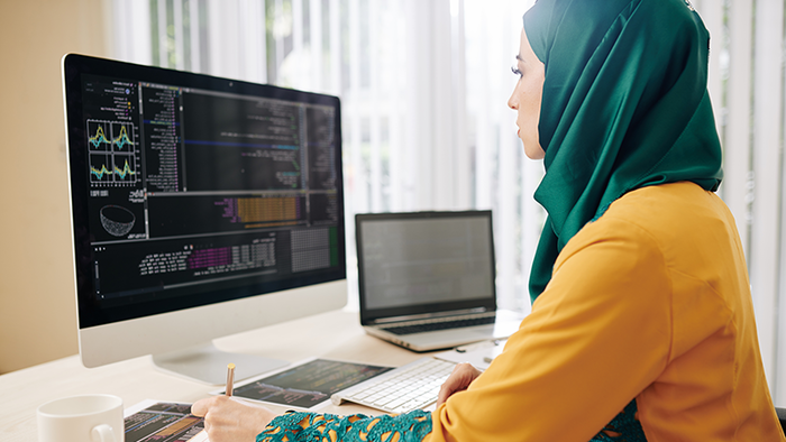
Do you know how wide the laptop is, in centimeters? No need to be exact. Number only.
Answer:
39
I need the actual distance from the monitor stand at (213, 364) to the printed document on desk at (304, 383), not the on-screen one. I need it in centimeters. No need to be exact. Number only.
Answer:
18
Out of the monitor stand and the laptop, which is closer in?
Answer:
monitor stand
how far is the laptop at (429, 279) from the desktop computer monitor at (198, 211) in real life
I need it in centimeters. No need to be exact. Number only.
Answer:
51
